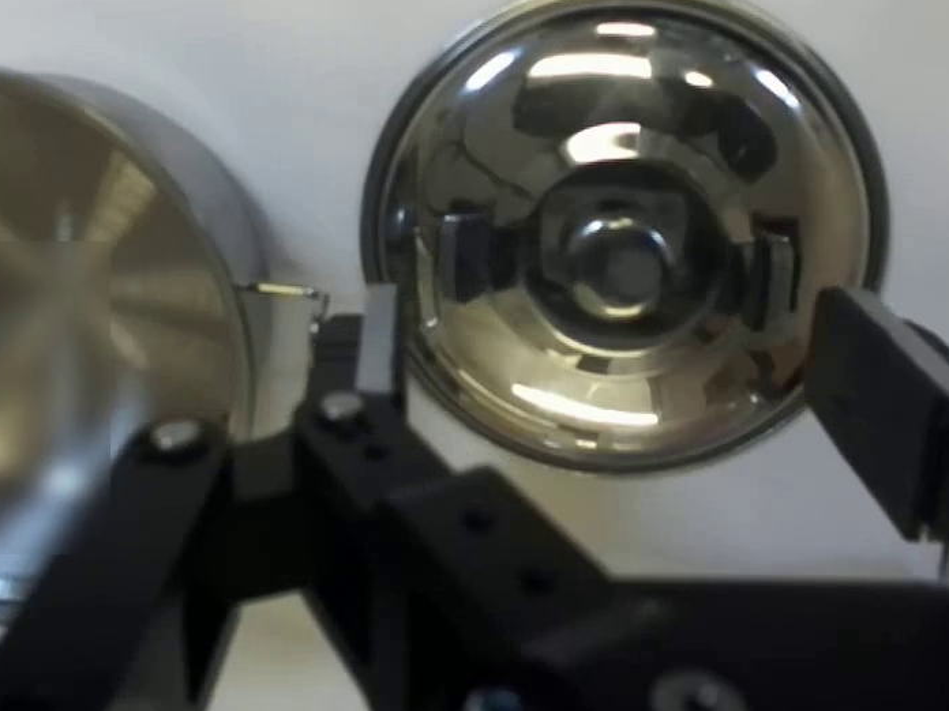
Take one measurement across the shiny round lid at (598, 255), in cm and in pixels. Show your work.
Actual size ≈ 9.3 cm
Opposite edges: (486, 435), (754, 8)
Size in pixels = sqrt((754 - 486)^2 + (435 - 8)^2) = 504 px
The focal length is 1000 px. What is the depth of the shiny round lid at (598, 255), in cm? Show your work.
Distance = focal length * actual size / size in pixels = 1000 * 9.3 / 504 = 18.5 cm
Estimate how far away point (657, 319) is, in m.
0.19
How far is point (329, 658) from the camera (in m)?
0.22
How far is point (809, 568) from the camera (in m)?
0.20
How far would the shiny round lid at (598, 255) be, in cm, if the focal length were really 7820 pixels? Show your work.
Distance = focal length * actual size / size in pixels = 7820 * 9.3 / 504 = 144.3 cm
